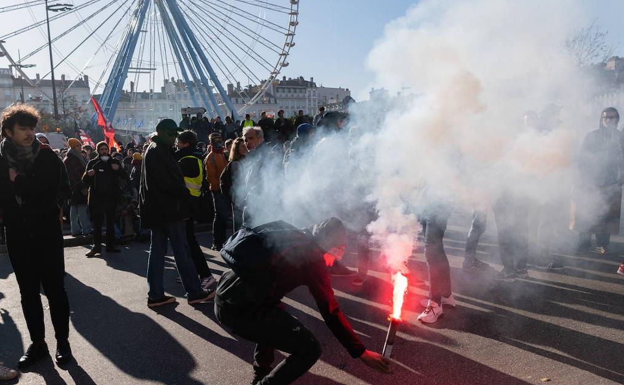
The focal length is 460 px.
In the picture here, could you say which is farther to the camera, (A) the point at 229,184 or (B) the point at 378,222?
(A) the point at 229,184

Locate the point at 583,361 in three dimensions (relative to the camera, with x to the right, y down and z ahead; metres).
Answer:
(1.94, 1.21, 3.35)

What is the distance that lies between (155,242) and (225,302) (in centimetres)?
241

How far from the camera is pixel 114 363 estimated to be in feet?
11.7

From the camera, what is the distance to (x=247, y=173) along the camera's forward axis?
5312 millimetres

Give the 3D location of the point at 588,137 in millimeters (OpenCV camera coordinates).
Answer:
(3607, -719, 6111)

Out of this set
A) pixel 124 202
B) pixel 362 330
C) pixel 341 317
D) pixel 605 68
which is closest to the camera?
pixel 341 317

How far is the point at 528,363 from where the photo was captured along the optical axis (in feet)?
11.0

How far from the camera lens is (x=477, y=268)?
18.7ft

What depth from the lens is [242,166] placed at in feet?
18.8

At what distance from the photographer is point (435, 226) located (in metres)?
4.22

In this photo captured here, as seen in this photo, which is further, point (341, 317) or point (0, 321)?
point (0, 321)

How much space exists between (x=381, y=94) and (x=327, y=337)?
250 centimetres

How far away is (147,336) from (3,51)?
2058 centimetres

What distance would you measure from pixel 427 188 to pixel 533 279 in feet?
6.37

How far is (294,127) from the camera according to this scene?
11235mm

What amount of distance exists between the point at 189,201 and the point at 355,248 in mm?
2990

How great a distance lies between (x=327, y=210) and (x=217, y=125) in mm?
10205

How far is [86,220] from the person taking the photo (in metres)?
8.22

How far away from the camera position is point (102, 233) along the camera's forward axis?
8229mm

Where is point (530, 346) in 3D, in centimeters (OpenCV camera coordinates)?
(167, 119, 360)

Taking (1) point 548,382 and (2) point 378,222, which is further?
(2) point 378,222

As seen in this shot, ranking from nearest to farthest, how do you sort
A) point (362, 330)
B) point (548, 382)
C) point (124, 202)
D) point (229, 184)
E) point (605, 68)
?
point (548, 382)
point (362, 330)
point (229, 184)
point (124, 202)
point (605, 68)
